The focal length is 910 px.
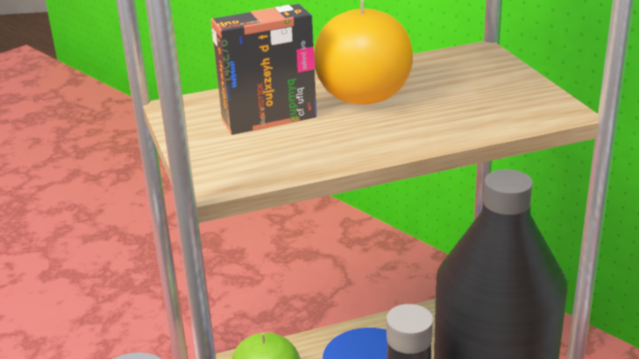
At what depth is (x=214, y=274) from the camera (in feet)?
3.423

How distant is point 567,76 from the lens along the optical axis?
92.2 centimetres

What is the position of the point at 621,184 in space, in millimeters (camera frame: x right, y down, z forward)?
(302, 5, 925)

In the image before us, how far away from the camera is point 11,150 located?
133.0 cm

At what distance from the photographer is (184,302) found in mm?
1000

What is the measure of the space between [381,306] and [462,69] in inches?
12.17

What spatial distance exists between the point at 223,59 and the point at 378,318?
385 millimetres

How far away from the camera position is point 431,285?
3.316ft

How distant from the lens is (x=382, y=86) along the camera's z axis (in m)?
0.697

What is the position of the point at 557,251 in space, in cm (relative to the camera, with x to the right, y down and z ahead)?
(26.3, 8.0, 102.1)

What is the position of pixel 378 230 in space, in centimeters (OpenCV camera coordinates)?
(7.1, 6.2, 110.8)

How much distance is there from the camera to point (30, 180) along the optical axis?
124.9cm

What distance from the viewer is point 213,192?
62.3 cm

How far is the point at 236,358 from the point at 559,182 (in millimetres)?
400

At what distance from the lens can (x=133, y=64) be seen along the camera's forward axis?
0.728 meters

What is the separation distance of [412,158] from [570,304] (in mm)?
468
